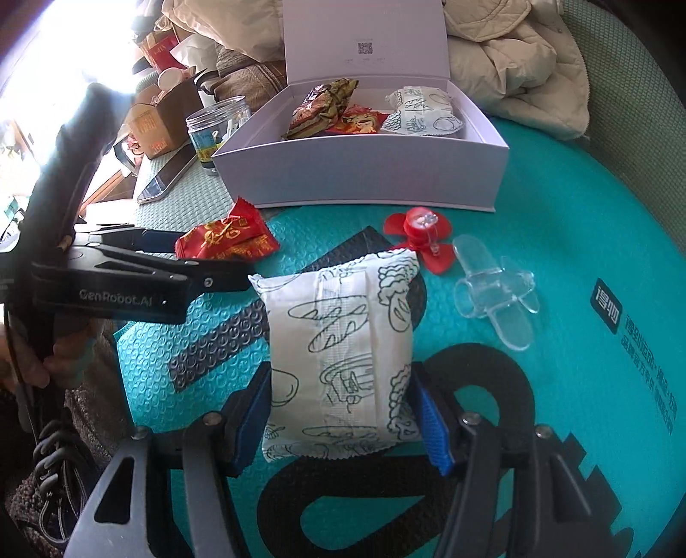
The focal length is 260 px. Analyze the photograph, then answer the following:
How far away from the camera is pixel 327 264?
0.571 ft

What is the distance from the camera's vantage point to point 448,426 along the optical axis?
0.069m

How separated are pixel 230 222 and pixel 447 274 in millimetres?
150

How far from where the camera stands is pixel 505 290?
129 mm

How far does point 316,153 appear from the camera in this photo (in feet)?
0.533

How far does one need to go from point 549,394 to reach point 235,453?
0.531 ft

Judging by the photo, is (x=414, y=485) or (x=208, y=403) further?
(x=208, y=403)

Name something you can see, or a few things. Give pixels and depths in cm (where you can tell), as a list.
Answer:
- white box [360,172]: 17.2 cm
- teal mat [579,215]
- white snack packet [343,356]: 9.5 cm

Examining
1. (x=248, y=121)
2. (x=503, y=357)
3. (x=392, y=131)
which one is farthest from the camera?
(x=392, y=131)

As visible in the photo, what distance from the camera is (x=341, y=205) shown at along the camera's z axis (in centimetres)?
20.0

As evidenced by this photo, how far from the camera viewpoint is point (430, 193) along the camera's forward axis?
17.7 cm

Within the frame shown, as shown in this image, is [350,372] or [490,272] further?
[490,272]

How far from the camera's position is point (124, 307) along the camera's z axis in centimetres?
8.2

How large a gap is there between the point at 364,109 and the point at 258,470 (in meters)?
0.365

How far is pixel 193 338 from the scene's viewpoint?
0.509 feet

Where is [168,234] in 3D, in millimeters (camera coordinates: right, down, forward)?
(-140, -51, 177)

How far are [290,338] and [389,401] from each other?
0.144ft

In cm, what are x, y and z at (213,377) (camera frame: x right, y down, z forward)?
(-7.7, 4.9, 14.1)
